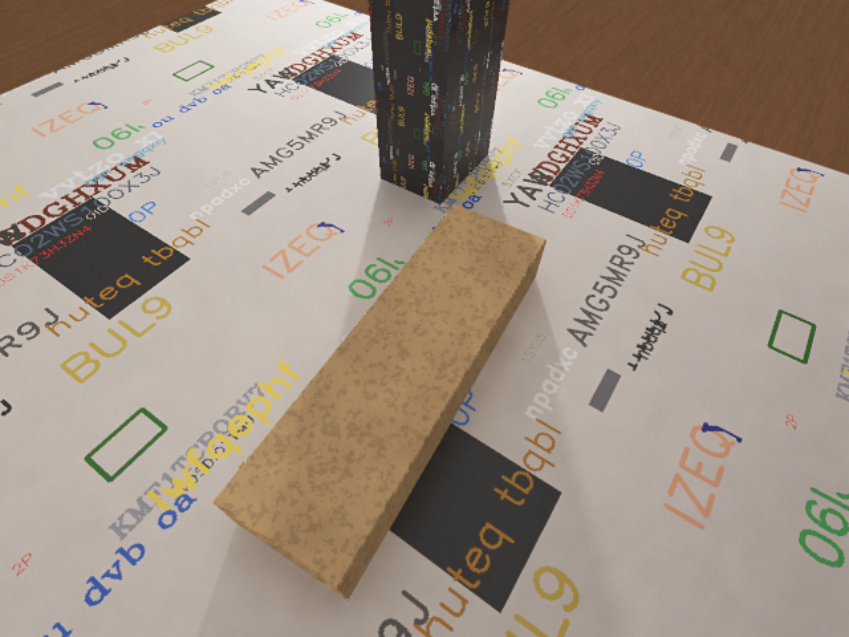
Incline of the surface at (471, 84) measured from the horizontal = 90 deg
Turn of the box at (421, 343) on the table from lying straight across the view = 60 deg
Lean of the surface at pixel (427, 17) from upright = 0 deg
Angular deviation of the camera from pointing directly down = 36 deg
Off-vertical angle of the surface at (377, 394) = 90 deg
